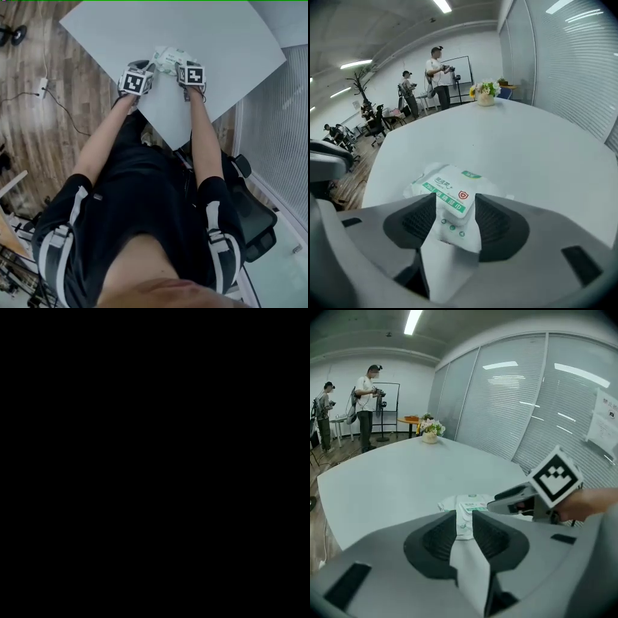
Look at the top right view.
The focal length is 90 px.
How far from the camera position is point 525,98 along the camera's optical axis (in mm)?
1357

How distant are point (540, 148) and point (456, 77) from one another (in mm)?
3153

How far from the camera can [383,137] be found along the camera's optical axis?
1616mm

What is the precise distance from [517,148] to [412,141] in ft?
1.419

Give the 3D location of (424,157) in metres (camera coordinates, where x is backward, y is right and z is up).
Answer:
(-0.295, -0.135, -0.012)

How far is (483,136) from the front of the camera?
339 mm

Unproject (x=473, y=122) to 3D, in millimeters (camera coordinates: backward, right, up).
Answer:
(-433, 47, 152)

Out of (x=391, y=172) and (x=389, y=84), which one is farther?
(x=389, y=84)

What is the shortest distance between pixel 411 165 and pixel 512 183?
11.75 inches

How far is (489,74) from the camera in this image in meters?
2.584

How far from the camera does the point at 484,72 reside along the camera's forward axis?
257.1 cm

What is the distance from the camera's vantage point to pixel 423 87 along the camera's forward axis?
10.592 feet

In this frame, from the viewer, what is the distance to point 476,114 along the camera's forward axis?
516mm

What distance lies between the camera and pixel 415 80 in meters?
3.037

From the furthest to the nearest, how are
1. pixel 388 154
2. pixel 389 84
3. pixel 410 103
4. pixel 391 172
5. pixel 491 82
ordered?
pixel 389 84 > pixel 410 103 > pixel 491 82 > pixel 388 154 > pixel 391 172

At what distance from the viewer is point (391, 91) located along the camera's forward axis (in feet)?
11.146

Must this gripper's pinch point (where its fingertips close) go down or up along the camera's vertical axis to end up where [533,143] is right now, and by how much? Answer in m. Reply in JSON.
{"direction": "up", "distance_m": 0.087}

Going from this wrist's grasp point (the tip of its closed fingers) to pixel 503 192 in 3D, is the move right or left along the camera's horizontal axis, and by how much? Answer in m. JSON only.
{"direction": "right", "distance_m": 0.101}

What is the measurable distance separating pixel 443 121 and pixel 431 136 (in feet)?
0.484

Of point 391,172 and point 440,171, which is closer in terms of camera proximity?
point 440,171

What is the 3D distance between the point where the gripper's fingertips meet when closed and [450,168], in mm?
116

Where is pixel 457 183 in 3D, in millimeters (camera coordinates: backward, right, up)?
(-186, -14, -61)

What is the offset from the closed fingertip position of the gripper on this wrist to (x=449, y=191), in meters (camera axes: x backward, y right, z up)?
(-0.064, -0.013, -0.023)

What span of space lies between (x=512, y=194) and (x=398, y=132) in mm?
661

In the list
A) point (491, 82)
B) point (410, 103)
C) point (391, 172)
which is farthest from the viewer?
point (410, 103)

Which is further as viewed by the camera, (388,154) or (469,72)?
(469,72)

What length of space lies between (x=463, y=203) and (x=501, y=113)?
0.513 metres
